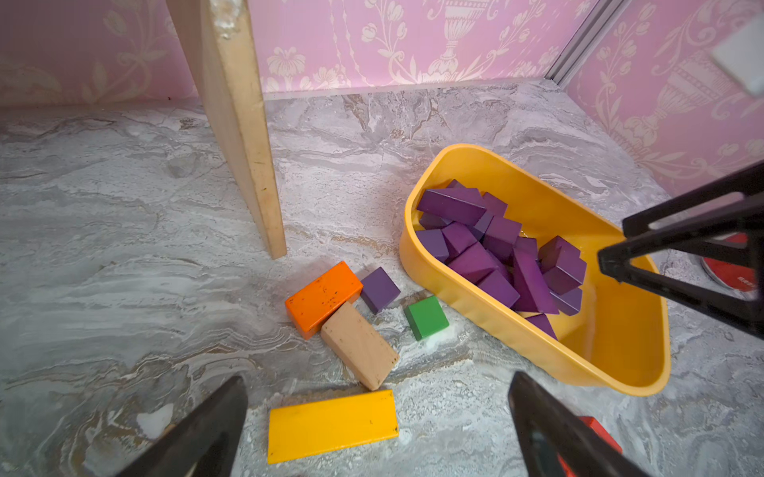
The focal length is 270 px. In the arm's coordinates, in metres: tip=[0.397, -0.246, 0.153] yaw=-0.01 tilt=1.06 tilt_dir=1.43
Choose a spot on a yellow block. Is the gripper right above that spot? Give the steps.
Yellow block: at (333, 425)
Going straight down, the gripper lands at: (341, 403)
Gap right in the picture ≈ -0.005 m
Gap up in the picture ≈ -0.012 m
Picture right, in the arm's axes = (cos(yaw), sin(yaw)) = (cos(-0.01), sin(-0.01)) = (1.000, -0.010)
Picture up, in the arm's axes = (-sin(yaw), cos(yaw)) = (0.010, 1.000)
Move = gap right * picture right + gap up * picture up = -0.005 * (1.000, -0.010) + (-0.012) * (0.010, 1.000) = (-0.005, -0.012) m
New position = tip + move = (0.397, -0.246) + (-0.005, -0.012) = (0.392, -0.258) m
Distance to move = sqrt((-0.005)^2 + (-0.012)^2) = 0.013 m
Lined up (within 0.02 m)? 0.013 < 0.02, so yes
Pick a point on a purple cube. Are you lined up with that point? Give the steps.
Purple cube: at (379, 289)
Going straight down, the gripper lands at: (341, 403)
Gap right in the picture ≈ 0.029 m
Gap up in the picture ≈ 0.085 m
Picture right, in the arm's axes = (cos(yaw), sin(yaw)) = (cos(-0.01), sin(-0.01)) = (1.000, -0.010)
Picture up, in the arm's axes = (-sin(yaw), cos(yaw)) = (0.010, 1.000)
Move = gap right * picture right + gap up * picture up = 0.029 * (1.000, -0.010) + 0.085 * (0.010, 1.000) = (0.030, 0.085) m
New position = tip + move = (0.397, -0.246) + (0.030, 0.085) = (0.427, -0.161) m
Distance to move = sqrt(0.030^2 + 0.085^2) = 0.090 m
Lined up (within 0.02 m)? 0.090 >= 0.02, so no
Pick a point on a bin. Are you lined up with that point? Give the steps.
Bin: at (620, 351)
Going straight down, the gripper lands at: (341, 403)
Gap right in the picture ≈ 0.252 m
Gap up in the picture ≈ 0.039 m
Picture right, in the arm's axes = (cos(yaw), sin(yaw)) = (cos(-0.01), sin(-0.01)) = (1.000, -0.010)
Picture up, in the arm's axes = (-sin(yaw), cos(yaw)) = (0.010, 1.000)
Move = gap right * picture right + gap up * picture up = 0.252 * (1.000, -0.010) + 0.039 * (0.010, 1.000) = (0.252, 0.036) m
New position = tip + move = (0.397, -0.246) + (0.252, 0.036) = (0.649, -0.210) m
Distance to move = sqrt(0.252^2 + 0.036^2) = 0.255 m
Lined up (within 0.02 m)? 0.255 >= 0.02, so no
